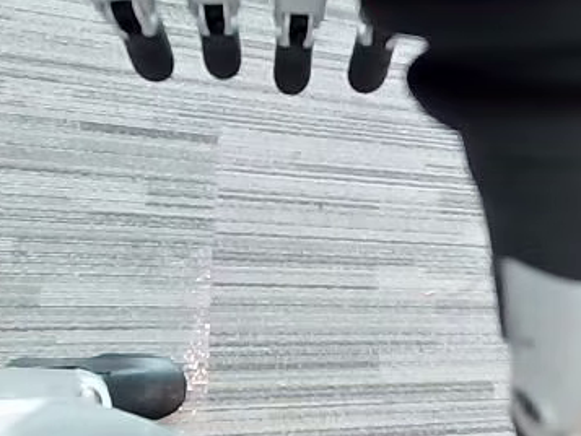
[request] Tell me how far into the scene point column 521, row 316 sits, measured from the camera. Give it in centimeters. No need to be exact.
[reply] roughly 12 cm
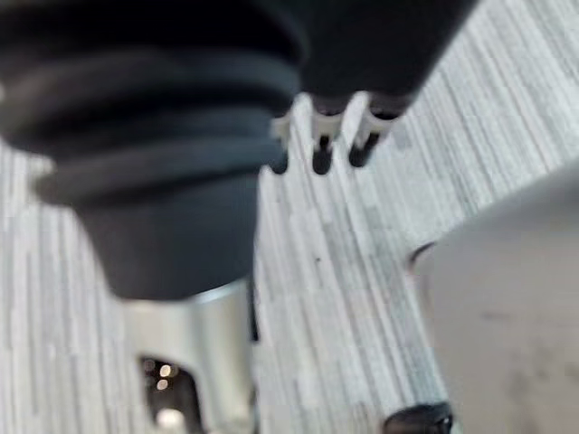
[request] Tell me how far into the scene point column 518, row 252 sits, measured from the camera. Give it in centimeters. No need to be exact.
[reply] roughly 18 cm
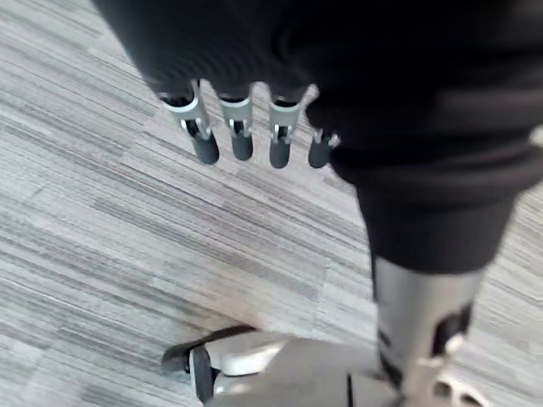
[request] Tell me how far into the scene point column 232, row 208 sits, measured from the camera. Give it in centimeters. No need to be exact.
[reply] roughly 63 cm
